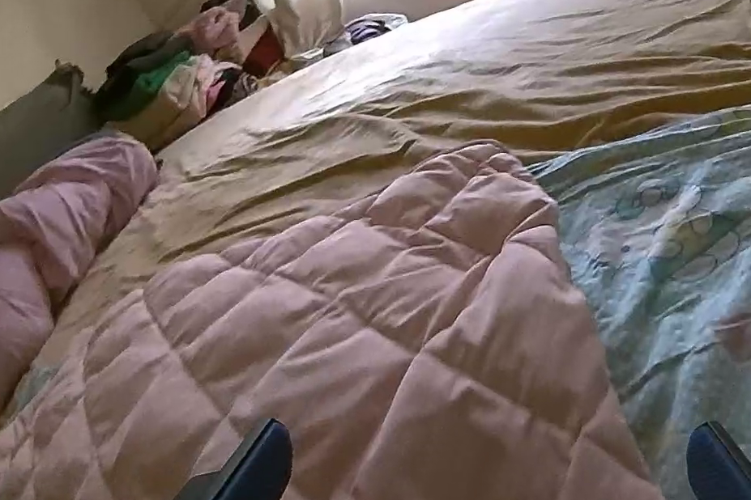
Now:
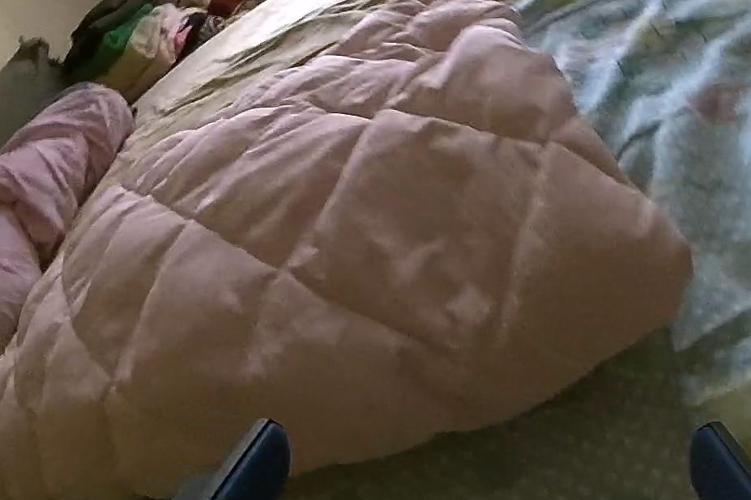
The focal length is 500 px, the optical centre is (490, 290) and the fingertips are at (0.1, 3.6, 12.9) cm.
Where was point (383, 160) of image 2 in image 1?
[421, 426]
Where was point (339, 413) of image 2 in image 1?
out of view
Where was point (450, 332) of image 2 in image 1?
out of view
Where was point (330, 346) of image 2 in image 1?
out of view
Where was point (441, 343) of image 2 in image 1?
out of view
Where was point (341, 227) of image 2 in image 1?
[380, 492]
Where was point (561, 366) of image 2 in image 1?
out of view
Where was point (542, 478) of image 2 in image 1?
out of view
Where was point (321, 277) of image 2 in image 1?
out of view
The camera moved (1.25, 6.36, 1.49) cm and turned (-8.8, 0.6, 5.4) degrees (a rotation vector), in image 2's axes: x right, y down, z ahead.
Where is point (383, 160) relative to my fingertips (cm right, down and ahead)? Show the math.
Same point in image 1: (421, 426)
Lens distortion: small
With the camera's turn undone = (421, 426) rotated by (8.8, -0.6, -5.4) degrees = (427, 352)
Shift in y = 352 − 160 = 192 px
Pixels from centre = 352 − 290 = 62 px
Depth = (focal length × move down − pixels from centre × move ahead) / shift = (500 × 6.36 − 62 × 1.49) / 192 = (3180 − 92.38) / 192 = 3087.62 / 192 = 16.1 cm
Right of the camera ≈ -3.6 cm
Down from the camera ≈ -4.4 cm
From the fingertips = (right, down, depth) − fingertips = (-3.6, -4.4, 16.1) − (0.1, 3.6, 12.9) = (-3.7, -8.0, 3.2) cm
If I closed now, would that point be between the fingertips? no
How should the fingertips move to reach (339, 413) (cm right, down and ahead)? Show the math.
Same point in image 1: out of view, so can't triangulate
Estimated depth ≈ 14.5 cm
Right of the camera ≈ -4.6 cm
Down from the camera ≈ 3.8 cm
From the fingertips = (right, down, depth) − fingertips = (-4.6, 3.8, 14.5) − (0.1, 3.6, 12.9) = (-4.7, 0.2, 1.6) cm
If I closed now, would that point be between the fingertips? no
